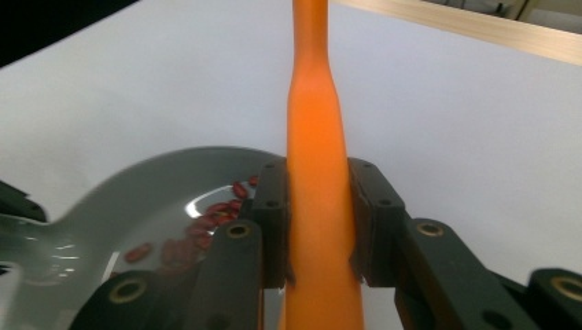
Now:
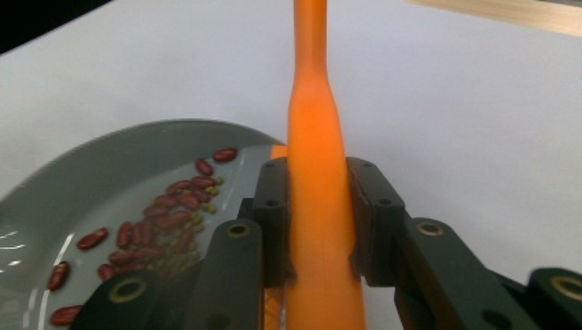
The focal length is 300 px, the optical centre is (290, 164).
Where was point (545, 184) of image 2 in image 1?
[504, 182]
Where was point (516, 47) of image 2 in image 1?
[490, 64]
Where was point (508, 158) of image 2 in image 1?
[477, 160]
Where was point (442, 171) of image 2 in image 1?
[423, 169]
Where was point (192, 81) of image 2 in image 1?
[206, 86]
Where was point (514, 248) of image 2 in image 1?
[476, 231]
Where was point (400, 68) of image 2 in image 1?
[390, 79]
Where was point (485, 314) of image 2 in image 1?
on the gripper
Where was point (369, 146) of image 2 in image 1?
[363, 147]
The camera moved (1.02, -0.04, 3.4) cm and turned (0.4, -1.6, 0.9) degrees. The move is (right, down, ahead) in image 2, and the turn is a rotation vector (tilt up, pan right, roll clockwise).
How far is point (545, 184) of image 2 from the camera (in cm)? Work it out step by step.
Same point in image 1: (504, 182)
Lens distortion: small
Corrected for the turn = (504, 182) rotated by (-0.4, 1.6, -0.9) degrees = (517, 181)
Parallax in x = 517 - 545 = -28 px
Pixels from centre = 517 - 290 = 227 px
Depth = (focal length * move right - pixels from centre * move ahead) / parallax = (300 * 1.02 - 227 * 3.4) / (-28) = (306 - 771.8) / (-28) = -465.8 / (-28) = 16.6 cm
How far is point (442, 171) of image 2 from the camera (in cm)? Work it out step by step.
Same point in image 1: (423, 169)
Lens distortion: small
Corrected for the turn = (423, 169) rotated by (-0.4, 1.6, -0.9) degrees = (433, 169)
Parallax in x = 433 - 442 = -9 px, too small to triangulate
Depth by eye: about 18.2 cm
